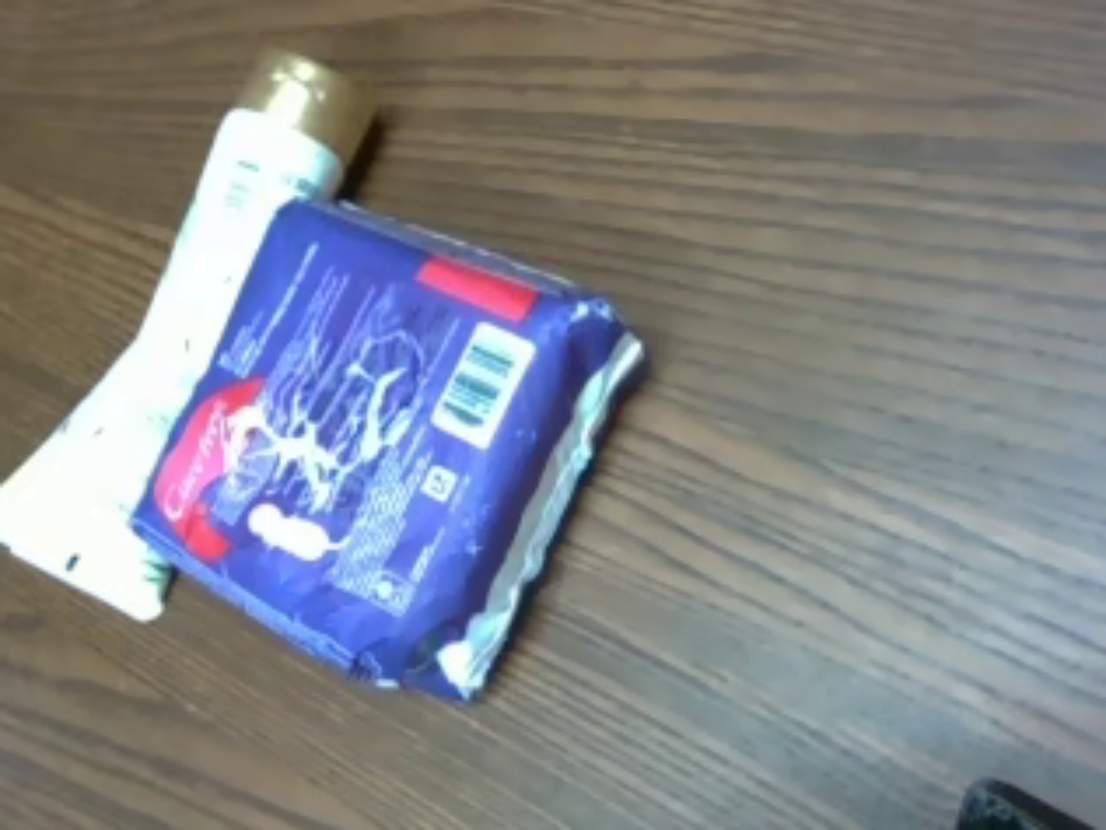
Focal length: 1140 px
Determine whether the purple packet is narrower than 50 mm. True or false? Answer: False.
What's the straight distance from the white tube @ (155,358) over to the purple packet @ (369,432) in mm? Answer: 114 mm.
